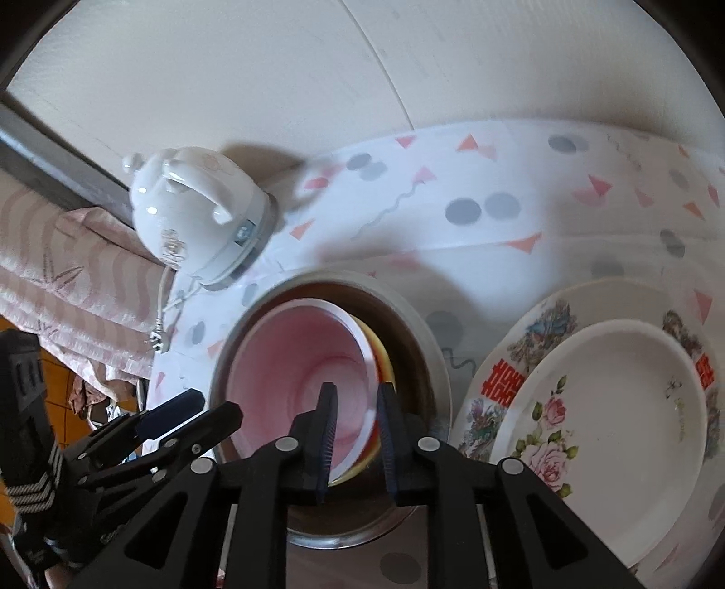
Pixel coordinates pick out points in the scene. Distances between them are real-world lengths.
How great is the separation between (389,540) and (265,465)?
0.459ft

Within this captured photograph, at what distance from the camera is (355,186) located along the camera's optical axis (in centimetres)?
27.0

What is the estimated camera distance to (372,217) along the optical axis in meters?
0.244

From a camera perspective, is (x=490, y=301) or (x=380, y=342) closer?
(x=380, y=342)

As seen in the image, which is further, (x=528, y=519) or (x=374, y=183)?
(x=374, y=183)

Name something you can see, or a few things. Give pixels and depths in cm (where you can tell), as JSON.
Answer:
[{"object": "small plate", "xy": [612, 408]}, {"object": "pink bowl", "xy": [290, 376], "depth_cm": 18.5}, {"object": "bigger plate", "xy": [521, 354], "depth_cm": 12.4}]

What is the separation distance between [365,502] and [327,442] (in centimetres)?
7.6

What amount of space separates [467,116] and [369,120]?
0.114 metres

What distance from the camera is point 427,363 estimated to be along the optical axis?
0.130 metres

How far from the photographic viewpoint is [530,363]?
0.401 feet

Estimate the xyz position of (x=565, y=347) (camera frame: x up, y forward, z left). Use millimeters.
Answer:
(-16, 112, -106)

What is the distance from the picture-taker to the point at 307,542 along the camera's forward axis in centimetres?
11.7

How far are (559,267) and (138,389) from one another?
109.2 cm

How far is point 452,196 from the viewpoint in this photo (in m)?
0.214

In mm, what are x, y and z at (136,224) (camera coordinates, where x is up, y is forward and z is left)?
(105, 231, 251)

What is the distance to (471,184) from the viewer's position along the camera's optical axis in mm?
210

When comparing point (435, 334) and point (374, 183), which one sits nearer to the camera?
point (435, 334)

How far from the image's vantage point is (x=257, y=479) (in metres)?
0.061
